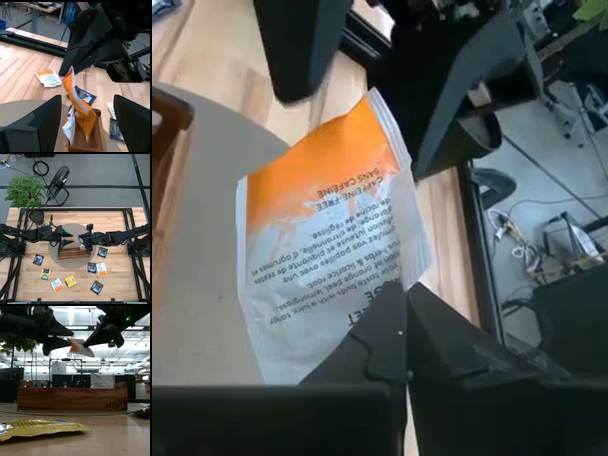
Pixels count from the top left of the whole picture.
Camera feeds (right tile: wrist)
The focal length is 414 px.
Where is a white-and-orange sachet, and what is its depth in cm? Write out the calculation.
Pixel: (330, 241)
Edges: (240, 301), (412, 182)
Size in pixels = sqrt((412 - 240)^2 + (301 - 182)^2) = 209 px
Physical size ≈ 6.1 cm
Distance = focal length * physical size / size in pixels = 414 * 6.1 / 209 = 12.1 cm
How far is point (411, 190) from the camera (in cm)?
11.8
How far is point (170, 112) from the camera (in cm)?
24.4
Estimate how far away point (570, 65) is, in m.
4.129
